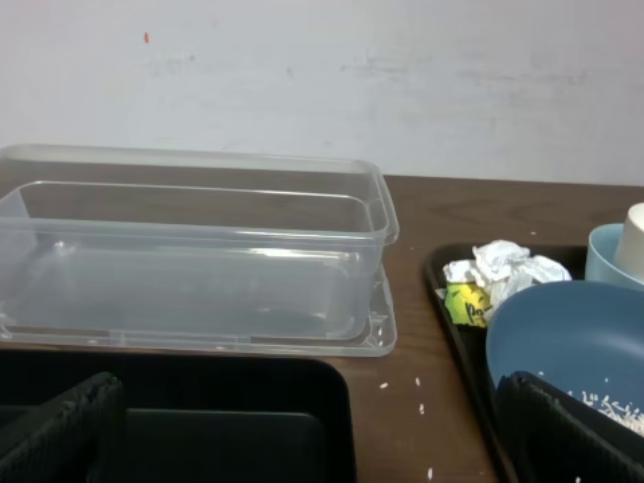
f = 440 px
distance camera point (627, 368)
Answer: roughly 0.316 m
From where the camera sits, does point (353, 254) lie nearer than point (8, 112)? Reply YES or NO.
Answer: YES
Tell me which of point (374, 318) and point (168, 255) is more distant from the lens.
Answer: point (374, 318)
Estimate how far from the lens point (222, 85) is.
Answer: roughly 0.552 m
